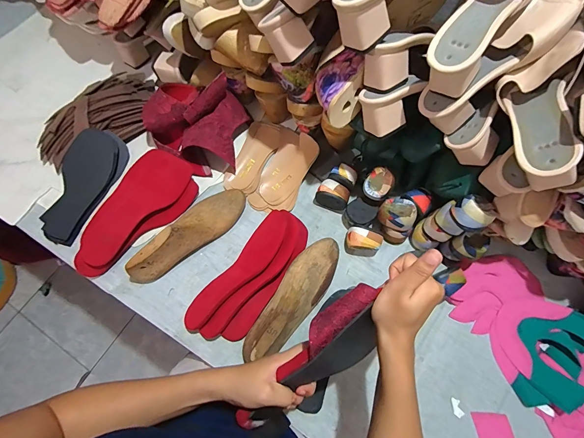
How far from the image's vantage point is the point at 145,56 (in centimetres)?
72.7

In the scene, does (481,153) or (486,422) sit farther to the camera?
(486,422)

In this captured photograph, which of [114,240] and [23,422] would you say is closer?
[23,422]

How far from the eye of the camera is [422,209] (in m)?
0.556

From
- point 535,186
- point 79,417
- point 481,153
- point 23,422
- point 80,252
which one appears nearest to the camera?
point 23,422

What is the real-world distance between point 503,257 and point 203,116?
0.615m

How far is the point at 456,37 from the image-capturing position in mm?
363

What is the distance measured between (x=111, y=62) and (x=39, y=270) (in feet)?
3.516

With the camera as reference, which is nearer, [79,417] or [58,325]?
[79,417]

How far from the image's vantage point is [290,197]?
61.6 centimetres

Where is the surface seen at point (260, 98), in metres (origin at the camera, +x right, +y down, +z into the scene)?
(-0.062, -0.234, 0.612)

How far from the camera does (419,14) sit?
45.6 cm

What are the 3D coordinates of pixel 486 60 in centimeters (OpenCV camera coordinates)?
(24.9, -20.4, 40.2)

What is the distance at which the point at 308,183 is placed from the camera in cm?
64.0

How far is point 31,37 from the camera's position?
776mm

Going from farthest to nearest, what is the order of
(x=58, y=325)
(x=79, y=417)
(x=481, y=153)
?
(x=58, y=325) → (x=481, y=153) → (x=79, y=417)

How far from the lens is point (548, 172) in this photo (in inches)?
13.67

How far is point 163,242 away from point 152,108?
26.5cm

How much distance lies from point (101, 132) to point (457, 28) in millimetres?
618

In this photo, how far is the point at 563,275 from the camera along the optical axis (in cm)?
55.0

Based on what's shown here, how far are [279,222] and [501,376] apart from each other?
44.7 centimetres

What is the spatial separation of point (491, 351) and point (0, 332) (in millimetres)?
1763

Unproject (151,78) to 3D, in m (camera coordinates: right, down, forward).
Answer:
(-0.322, -0.322, 0.718)
